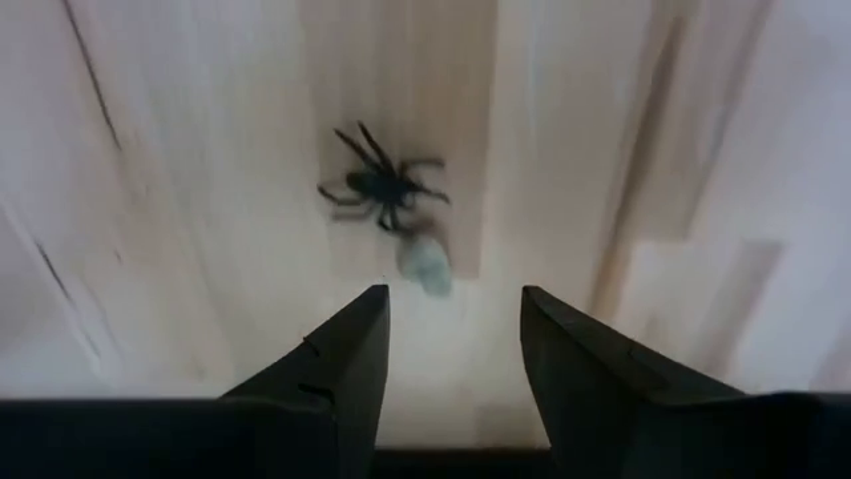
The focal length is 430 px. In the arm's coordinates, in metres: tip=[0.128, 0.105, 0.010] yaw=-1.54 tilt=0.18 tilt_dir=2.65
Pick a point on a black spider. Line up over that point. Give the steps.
Black spider: pixel (380, 182)
Where the gripper would land: (465, 271)
Gap right in the image ~ -0.023 m
Gap up in the image ~ 0.028 m
Image right, in the arm's axes = (cos(yaw), sin(yaw)) = (cos(-1.54), sin(-1.54)) = (0.031, -1.000)
Image up, in the arm's axes = (-sin(yaw), cos(yaw)) = (1.000, 0.031)
Move = gap right * image right + gap up * image up = -0.023 * (0.031, -1.000) + 0.028 * (1.000, 0.031) = (0.027, 0.024) m
New position = tip + move = (0.128, 0.105) + (0.027, 0.024) = (0.155, 0.129) m
Distance to move = sqrt(0.027**2 + 0.024**2) = 0.036 m
Lined up before the move (within 0.02 m)? 0.036 >= 0.02, so no
